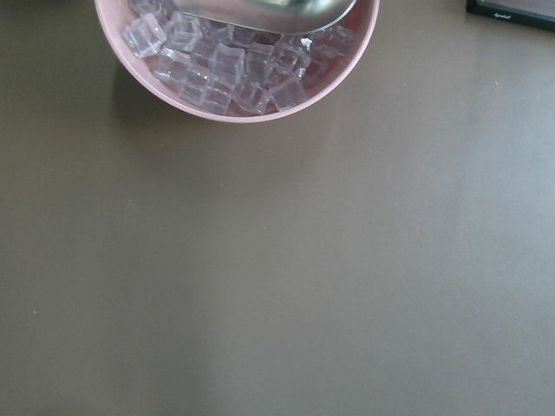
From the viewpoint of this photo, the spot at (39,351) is 35.5cm away.
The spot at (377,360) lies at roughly 38.2cm from the camera.
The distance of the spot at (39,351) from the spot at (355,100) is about 36.7cm.
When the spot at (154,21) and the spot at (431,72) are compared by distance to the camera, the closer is the spot at (154,21).
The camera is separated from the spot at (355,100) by 38.2cm.
